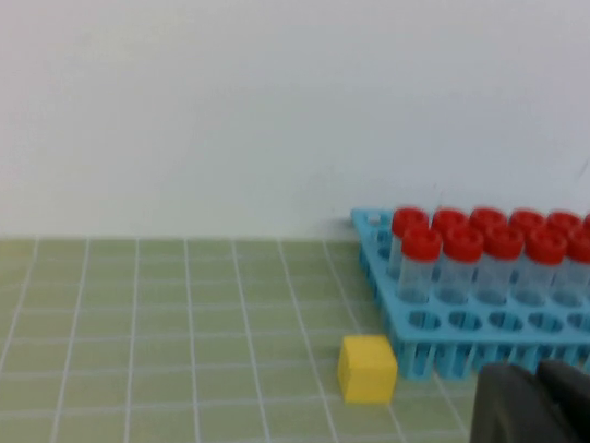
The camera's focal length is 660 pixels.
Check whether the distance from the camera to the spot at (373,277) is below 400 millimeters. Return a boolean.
False
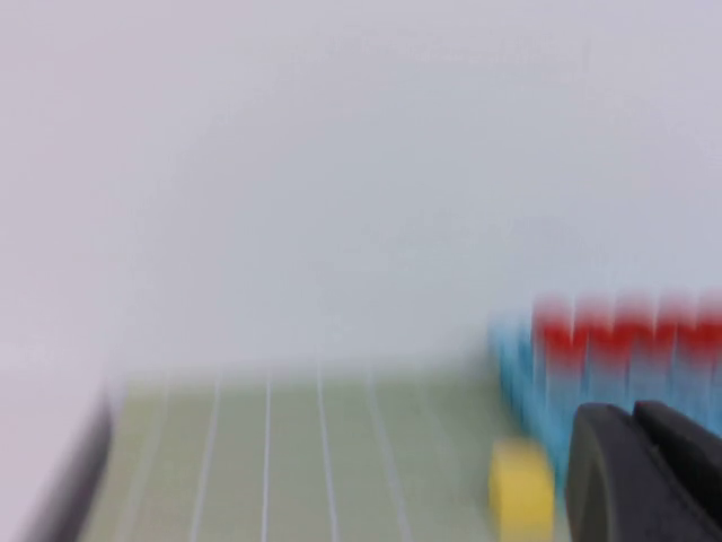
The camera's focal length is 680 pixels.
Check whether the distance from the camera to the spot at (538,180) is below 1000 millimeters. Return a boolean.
True
